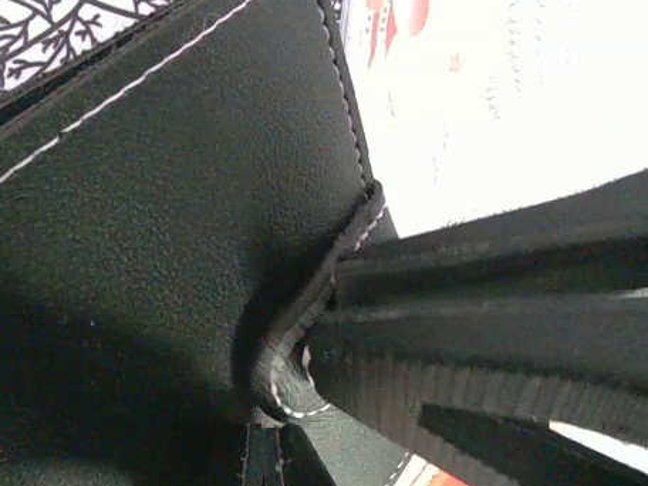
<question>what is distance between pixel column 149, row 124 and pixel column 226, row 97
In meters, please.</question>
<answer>0.012 m</answer>
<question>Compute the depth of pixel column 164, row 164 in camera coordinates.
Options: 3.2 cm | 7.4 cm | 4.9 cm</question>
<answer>7.4 cm</answer>
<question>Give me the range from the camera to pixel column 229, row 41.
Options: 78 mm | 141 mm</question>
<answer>78 mm</answer>
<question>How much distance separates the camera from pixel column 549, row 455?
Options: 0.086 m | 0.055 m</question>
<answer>0.086 m</answer>
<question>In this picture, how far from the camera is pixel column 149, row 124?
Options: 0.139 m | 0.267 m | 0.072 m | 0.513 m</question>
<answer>0.072 m</answer>
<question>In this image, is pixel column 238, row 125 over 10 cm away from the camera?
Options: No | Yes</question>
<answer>No</answer>
